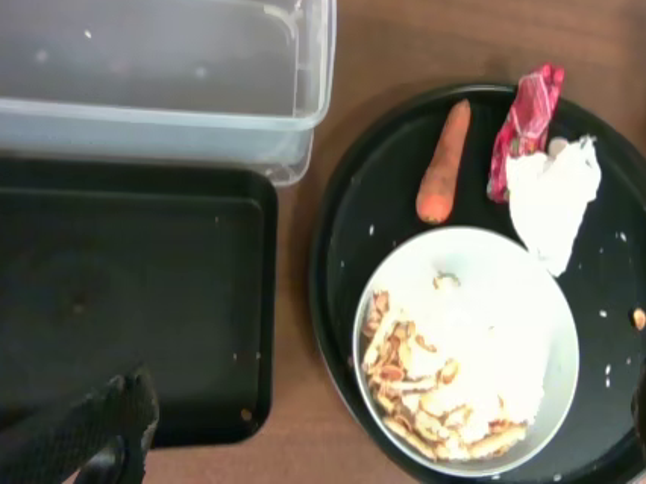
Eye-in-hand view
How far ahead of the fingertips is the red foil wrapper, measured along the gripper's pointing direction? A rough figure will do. Approximately 368 millimeters.
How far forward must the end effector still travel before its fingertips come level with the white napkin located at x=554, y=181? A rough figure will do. 350 millimeters ahead.
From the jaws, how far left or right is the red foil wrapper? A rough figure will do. For the red foil wrapper: 115 millimeters to the right.
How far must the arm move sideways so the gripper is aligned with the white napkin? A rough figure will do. Maybe 144 millimeters to the right.
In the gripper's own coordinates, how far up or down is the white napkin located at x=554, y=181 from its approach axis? The up/down offset of the white napkin located at x=554, y=181 from the tool axis, in the end effector's frame, is 102 millimeters down.
